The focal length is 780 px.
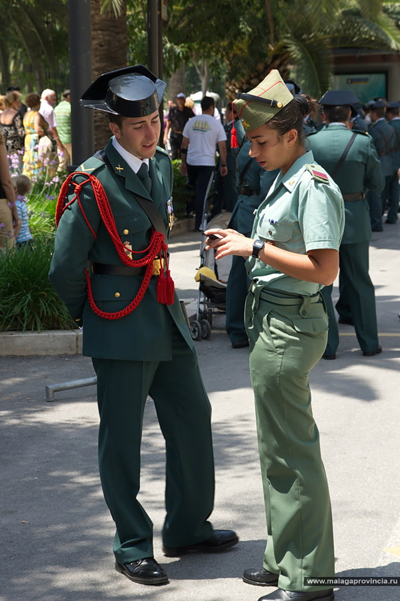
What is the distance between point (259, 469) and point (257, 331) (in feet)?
5.61

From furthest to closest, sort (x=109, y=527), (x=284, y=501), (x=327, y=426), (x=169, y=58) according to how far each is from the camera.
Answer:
(x=169, y=58)
(x=327, y=426)
(x=109, y=527)
(x=284, y=501)

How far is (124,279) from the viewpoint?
3.23m

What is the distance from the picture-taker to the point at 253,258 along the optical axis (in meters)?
3.05

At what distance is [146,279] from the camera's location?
10.6 feet

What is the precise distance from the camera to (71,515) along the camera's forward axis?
3.94 metres

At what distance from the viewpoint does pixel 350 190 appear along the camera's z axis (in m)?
6.71

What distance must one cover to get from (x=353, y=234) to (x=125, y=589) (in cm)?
417

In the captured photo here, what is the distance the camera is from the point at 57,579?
334 centimetres

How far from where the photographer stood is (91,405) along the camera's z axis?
5.63 m

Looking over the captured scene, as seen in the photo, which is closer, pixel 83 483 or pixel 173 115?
pixel 83 483

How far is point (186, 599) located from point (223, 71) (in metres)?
22.0

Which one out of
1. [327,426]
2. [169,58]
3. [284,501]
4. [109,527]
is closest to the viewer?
[284,501]

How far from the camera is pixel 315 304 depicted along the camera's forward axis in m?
2.99

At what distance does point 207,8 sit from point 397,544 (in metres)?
13.5

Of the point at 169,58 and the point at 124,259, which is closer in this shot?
the point at 124,259

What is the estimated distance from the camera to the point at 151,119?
123 inches

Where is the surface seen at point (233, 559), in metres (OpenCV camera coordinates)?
(0.15, 1.16, 3.52)

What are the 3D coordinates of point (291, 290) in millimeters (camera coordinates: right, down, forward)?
(344, -36, 2932)

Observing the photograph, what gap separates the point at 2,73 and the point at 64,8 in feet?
50.3

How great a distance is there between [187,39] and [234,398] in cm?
1160

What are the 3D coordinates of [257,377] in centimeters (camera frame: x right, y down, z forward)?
(22, 30, 300)

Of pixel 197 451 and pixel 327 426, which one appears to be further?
pixel 327 426
